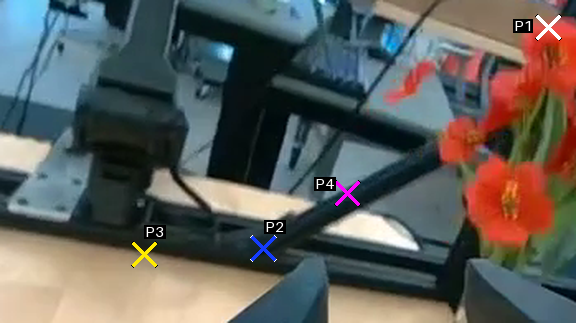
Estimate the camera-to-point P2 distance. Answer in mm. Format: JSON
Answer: {"answer_mm": 522}
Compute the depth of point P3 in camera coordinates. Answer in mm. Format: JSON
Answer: {"answer_mm": 502}
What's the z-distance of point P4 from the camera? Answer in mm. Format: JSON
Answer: {"answer_mm": 505}
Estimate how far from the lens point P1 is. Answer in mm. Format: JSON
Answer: {"answer_mm": 242}
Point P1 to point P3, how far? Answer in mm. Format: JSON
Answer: {"answer_mm": 391}
